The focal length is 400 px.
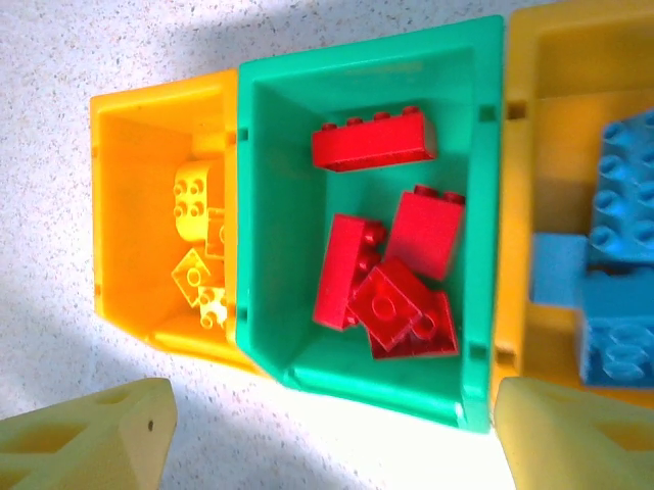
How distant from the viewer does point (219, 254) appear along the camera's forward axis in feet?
0.839

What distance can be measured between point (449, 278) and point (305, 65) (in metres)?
0.129

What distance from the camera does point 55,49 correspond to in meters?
0.398

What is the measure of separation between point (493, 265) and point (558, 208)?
3.21 inches

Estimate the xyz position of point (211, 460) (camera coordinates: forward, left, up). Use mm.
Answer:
(330, 98, -177)

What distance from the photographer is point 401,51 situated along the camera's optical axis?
158 millimetres

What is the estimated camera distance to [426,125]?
205 mm

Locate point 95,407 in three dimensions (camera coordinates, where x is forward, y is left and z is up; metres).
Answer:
(0.074, 0.044, -0.030)

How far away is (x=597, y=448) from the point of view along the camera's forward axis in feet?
0.196

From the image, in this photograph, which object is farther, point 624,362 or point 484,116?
point 624,362

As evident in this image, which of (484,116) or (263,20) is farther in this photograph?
(263,20)

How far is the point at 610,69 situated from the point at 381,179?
0.120 metres

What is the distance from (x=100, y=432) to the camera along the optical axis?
6.6 cm

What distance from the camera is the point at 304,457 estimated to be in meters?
0.287

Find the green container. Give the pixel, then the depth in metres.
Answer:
[255, 204], 0.195 metres

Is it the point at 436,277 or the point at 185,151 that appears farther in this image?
the point at 185,151

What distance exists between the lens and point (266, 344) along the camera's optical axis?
209 mm

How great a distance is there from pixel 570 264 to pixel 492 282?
0.166 feet
